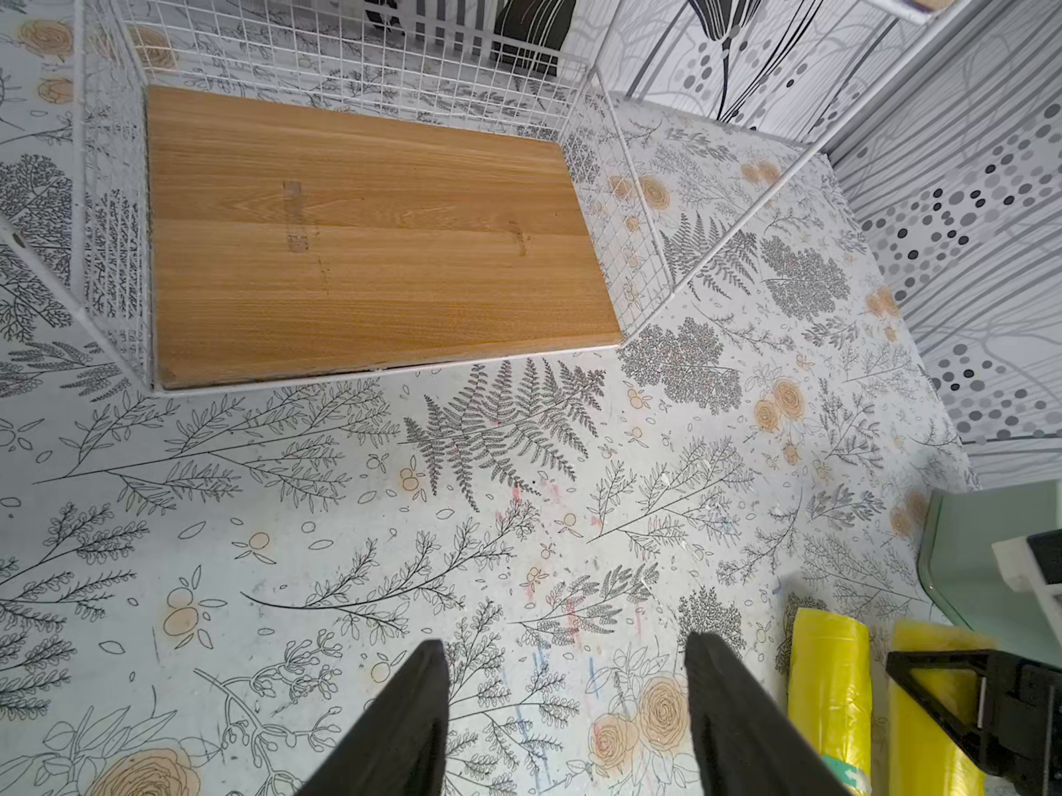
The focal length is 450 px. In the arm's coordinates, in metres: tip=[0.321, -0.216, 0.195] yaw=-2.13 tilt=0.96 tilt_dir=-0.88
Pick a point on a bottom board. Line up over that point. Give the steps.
Bottom board: pixel (367, 235)
Spot straight below the gripper: (427, 632)
Error right in the image: about -0.069 m
Error up in the image: about 0.226 m
Image right, in the arm's axes = (cos(yaw), sin(yaw)) = (cos(-2.13), sin(-2.13)) = (-0.531, -0.848)
Image up, in the arm's axes = (-sin(yaw), cos(yaw)) = (0.848, -0.531)
Move = error right * image right + error up * image up = -0.069 * (-0.531, -0.848) + 0.226 * (0.848, -0.531) = (0.228, -0.061) m
Target = tip + move = (0.321, -0.216) + (0.228, -0.061) = (0.549, -0.277) m
Length of the move = sqrt(0.228^2 + (-0.061)^2) = 0.236 m
Lined up to begin with (within 0.02 m)? 0.236 >= 0.02, so no
